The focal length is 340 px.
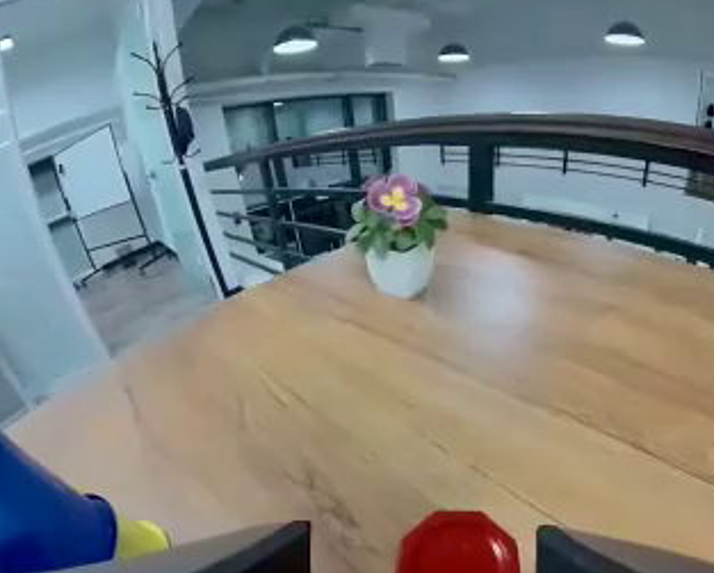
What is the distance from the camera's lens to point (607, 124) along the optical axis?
1.876ft

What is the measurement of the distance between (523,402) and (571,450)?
0.192 ft

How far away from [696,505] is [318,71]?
5.921 metres

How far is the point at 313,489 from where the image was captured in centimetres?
21.6

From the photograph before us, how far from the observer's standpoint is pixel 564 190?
5.035 m

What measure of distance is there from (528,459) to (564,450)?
1.18 inches

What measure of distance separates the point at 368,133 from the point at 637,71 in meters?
5.100

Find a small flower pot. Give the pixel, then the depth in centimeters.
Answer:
(398, 236), 39.6 centimeters

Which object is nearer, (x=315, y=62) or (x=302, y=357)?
(x=302, y=357)

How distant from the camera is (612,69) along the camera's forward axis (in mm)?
3851

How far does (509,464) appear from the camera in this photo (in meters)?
0.200

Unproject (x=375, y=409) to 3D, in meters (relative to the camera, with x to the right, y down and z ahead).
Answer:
(0.013, 0.102, 0.277)

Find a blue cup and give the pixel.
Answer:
(7, 503)

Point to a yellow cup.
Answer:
(140, 537)

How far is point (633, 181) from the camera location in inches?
167.01

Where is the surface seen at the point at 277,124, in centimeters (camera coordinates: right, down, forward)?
(-131.1, -261.5, 561.6)

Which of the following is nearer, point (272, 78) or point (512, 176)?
point (272, 78)

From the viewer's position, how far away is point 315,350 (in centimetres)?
37.5

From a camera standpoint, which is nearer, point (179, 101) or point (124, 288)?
point (179, 101)

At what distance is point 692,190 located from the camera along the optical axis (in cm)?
359.5
